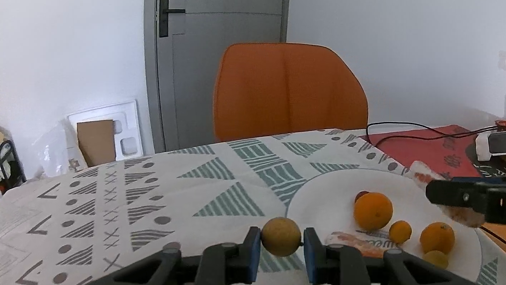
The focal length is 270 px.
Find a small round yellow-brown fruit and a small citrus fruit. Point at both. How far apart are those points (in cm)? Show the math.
Small round yellow-brown fruit: pixel (281, 232), depth ≈ 14.4 cm
Small citrus fruit: pixel (372, 208), depth ≈ 26.0 cm
Offset across the image ≈ 9.2 cm
Depth offset = 26.0 − 14.4 = 11.6 cm
Straight-line distance = √(offset across the image² + depth offset²) = √(9.2² + 11.6²) = 14.8 cm
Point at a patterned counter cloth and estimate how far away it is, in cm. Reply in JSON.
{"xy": [70, 229], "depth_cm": 23.3}
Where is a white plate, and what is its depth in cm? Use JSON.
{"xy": [322, 205], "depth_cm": 28.2}
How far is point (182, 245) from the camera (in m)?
0.241
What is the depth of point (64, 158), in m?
1.063
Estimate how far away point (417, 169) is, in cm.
20.0
